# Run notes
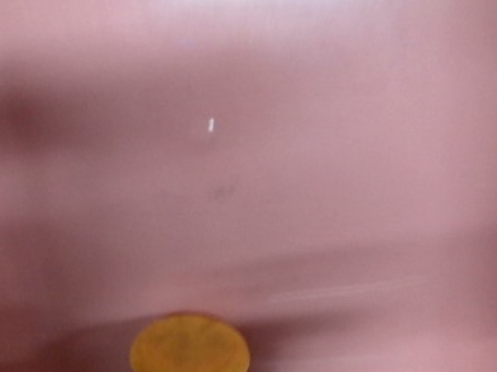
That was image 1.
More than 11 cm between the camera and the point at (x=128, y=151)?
yes
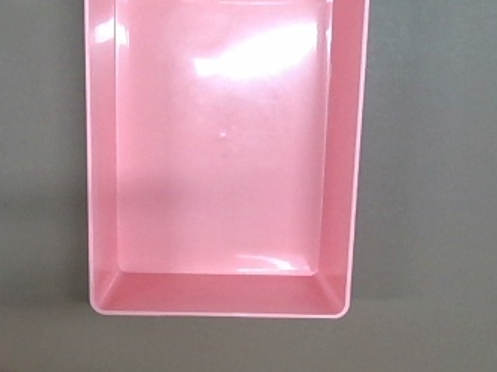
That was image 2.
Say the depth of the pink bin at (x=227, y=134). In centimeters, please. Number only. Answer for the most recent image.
61
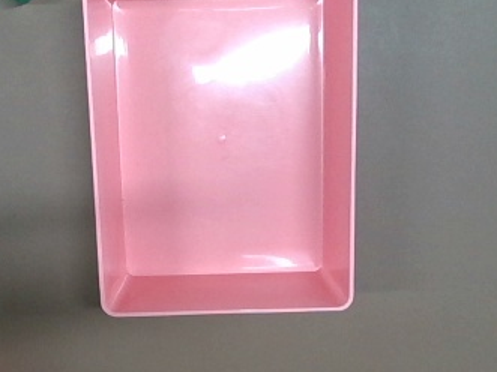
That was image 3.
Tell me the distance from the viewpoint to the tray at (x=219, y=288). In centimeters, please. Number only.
61
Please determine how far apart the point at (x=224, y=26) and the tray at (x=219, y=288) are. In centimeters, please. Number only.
27
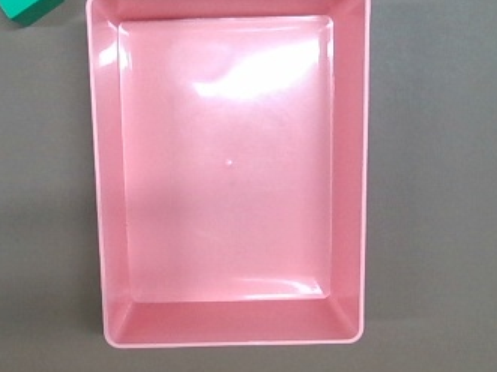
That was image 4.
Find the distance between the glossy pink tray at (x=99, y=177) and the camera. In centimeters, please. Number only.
52
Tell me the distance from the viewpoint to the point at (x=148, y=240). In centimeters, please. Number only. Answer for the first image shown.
20
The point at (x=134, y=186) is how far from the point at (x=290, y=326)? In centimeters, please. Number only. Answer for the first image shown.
8
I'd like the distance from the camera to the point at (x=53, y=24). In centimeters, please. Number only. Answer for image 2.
58
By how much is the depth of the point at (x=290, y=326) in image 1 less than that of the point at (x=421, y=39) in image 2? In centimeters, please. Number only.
40
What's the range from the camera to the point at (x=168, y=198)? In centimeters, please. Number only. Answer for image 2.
62
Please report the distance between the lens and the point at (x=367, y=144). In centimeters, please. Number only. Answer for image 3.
64
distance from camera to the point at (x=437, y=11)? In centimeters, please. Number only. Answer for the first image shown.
18
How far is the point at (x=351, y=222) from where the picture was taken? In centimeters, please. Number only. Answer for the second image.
54
